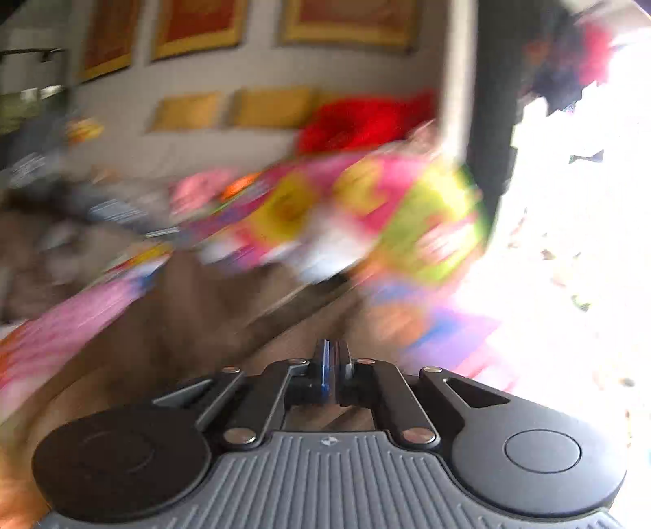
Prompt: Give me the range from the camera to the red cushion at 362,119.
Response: Approx. 103 centimeters.

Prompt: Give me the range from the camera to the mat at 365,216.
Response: Approx. 68 centimeters.

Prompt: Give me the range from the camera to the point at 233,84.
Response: Approx. 137 centimeters.

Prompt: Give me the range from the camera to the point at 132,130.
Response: Approx. 154 centimeters.

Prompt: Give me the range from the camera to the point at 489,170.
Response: Approx. 102 centimeters.

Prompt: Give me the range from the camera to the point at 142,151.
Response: Approx. 145 centimeters.

